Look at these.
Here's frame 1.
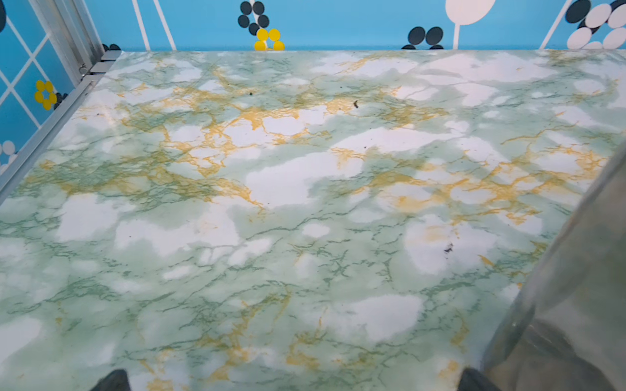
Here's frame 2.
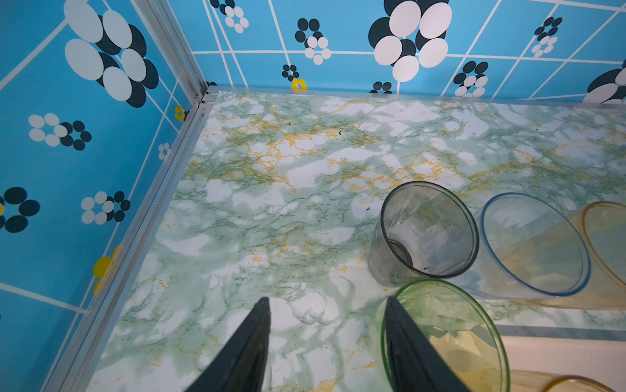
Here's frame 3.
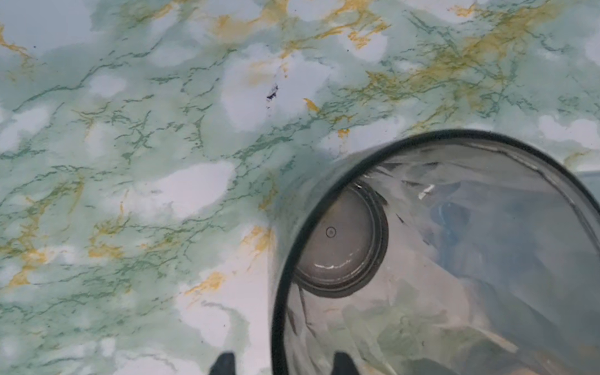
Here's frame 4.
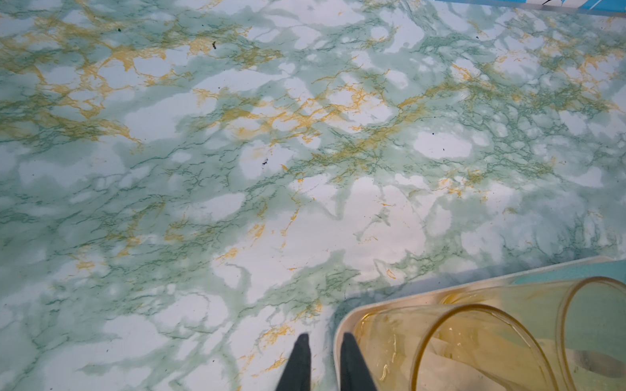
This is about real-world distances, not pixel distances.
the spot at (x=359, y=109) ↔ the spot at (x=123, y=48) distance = 28.6 centimeters
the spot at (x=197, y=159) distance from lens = 29.0 centimeters
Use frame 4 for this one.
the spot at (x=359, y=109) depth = 34.7 centimeters
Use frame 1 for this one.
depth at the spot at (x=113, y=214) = 23.8 centimeters
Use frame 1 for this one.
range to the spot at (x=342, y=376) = 17.6 centimeters
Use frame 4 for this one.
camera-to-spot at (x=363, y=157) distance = 32.7 centimeters
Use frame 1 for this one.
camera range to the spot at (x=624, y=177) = 8.7 centimeters
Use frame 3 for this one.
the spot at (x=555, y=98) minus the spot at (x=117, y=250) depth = 3.5 centimeters
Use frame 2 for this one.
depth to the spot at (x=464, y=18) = 40.2 centimeters
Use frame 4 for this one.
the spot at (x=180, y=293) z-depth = 25.1 centimeters
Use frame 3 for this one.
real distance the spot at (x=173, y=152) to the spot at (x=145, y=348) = 9.6 centimeters
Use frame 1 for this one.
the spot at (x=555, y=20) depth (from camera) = 42.6 centimeters
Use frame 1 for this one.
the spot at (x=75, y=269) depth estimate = 20.9 centimeters
